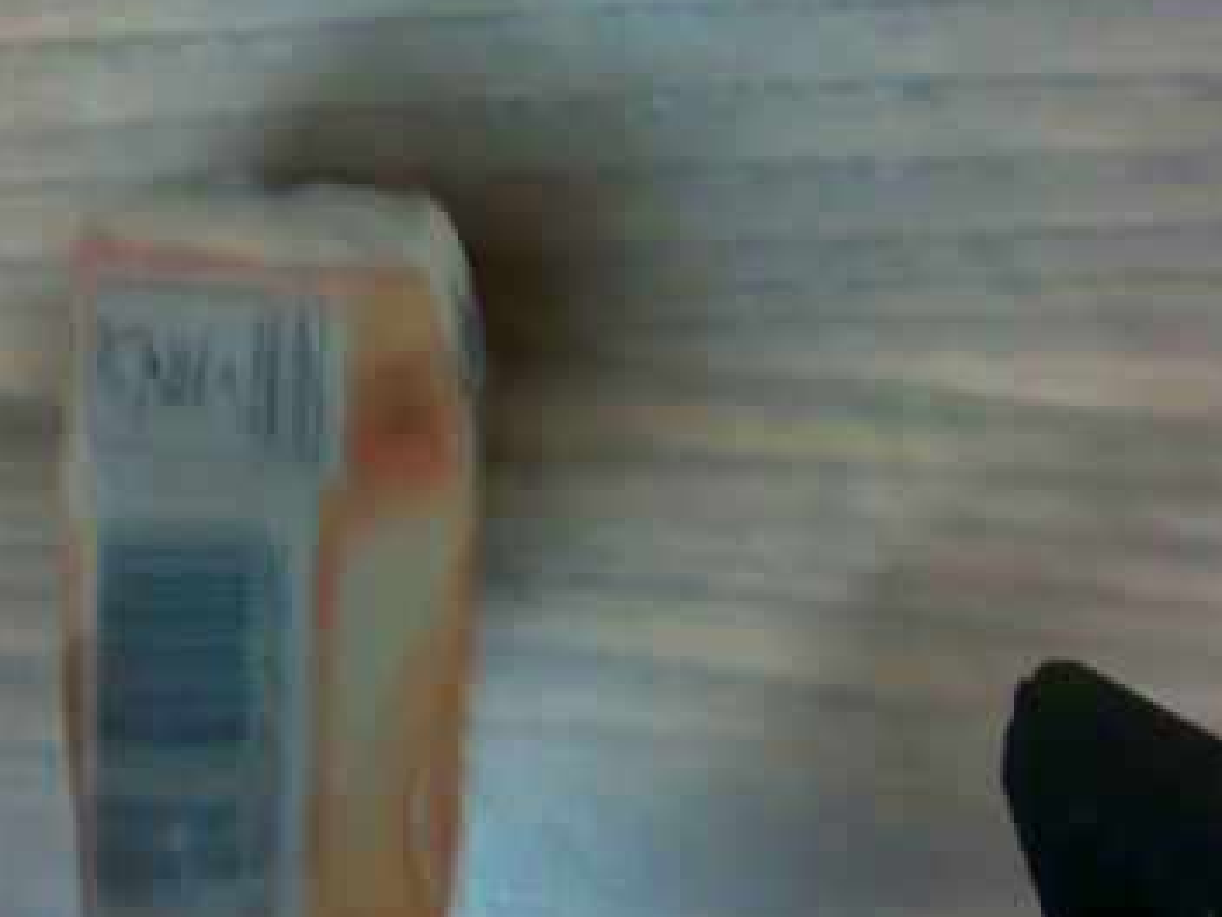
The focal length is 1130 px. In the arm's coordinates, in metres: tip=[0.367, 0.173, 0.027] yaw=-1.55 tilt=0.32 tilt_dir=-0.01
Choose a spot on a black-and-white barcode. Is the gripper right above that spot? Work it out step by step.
Black-and-white barcode: pixel (189, 606)
Going straight down, the gripper lands at: (473, 717)
Gap right in the image ≈ -0.019 m
Gap up in the image ≈ 0.018 m
Image right, in the arm's axes = (cos(yaw), sin(yaw)) = (cos(-1.55), sin(-1.55)) = (0.021, -1.000)
Image up, in the arm's axes = (-sin(yaw), cos(yaw)) = (1.000, 0.021)
Move = gap right × image right + gap up × image up = -0.019 × (0.021, -1.000) + 0.018 × (1.000, 0.021) = (0.018, 0.019) m
Target = tip + move = (0.367, 0.173) + (0.018, 0.019) = (0.385, 0.192) m
Length of the move = √(0.018² + 0.019²) = 0.026 m
Lined up (within 0.02 m)? 0.026 ≥ 0.02, so no
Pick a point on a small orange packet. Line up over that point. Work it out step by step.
Small orange packet: pixel (272, 376)
Going straight down, the gripper lands at: (473, 717)
Gap right in the image ≈ -0.013 m
Gap up in the image ≈ 0.033 m
Image right, in the arm's axes = (cos(yaw), sin(yaw)) = (cos(-1.55), sin(-1.55)) = (0.021, -1.000)
Image up, in the arm's axes = (-sin(yaw), cos(yaw)) = (1.000, 0.021)
Move = gap right × image right + gap up × image up = -0.013 × (0.021, -1.000) + 0.033 × (1.000, 0.021) = (0.033, 0.014) m
Target = tip + move = (0.367, 0.173) + (0.033, 0.014) = (0.400, 0.187) m
Length of the move = √(0.033² + 0.014²) = 0.036 m
Lined up to begin with (within 0.02 m)? 0.036 ≥ 0.02, so no
